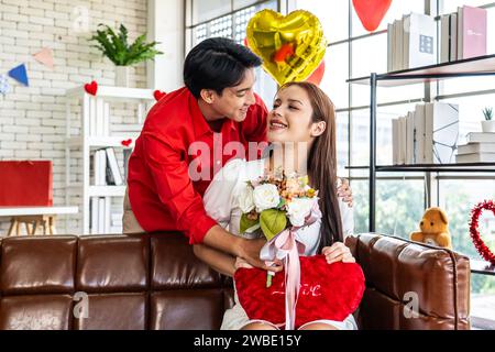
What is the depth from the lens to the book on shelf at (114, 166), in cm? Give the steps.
Opposite edges: (109, 147), (116, 185)
True size across the view ≈ 37.0 cm
Size in pixels = √((116 - 109)² + (185 - 147)²) = 39 px
Focal length ≈ 600 px
Distance from the camera = focal length · true size / size in pixels = 600 · 37.0 / 39 = 569.2 cm
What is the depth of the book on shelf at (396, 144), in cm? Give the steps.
Opposite edges: (395, 118), (395, 164)
True size across the view ≈ 26.3 cm
Size in pixels = 164 - 118 = 46 px
Distance from the camera = focal length · true size / size in pixels = 600 · 26.3 / 46 = 343.0 cm
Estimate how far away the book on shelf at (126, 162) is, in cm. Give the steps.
Opposite edges: (126, 148), (126, 182)
True size across the view ≈ 33.4 cm
Size in pixels = 182 - 148 = 34 px
Distance from the camera = focal length · true size / size in pixels = 600 · 33.4 / 34 = 589.4 cm
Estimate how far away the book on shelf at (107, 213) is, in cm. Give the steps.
Opposite edges: (107, 197), (106, 233)
True size across the view ≈ 34.2 cm
Size in pixels = √((107 - 106)² + (233 - 197)²) = 36 px
Distance from the camera = focal length · true size / size in pixels = 600 · 34.2 / 36 = 570.0 cm
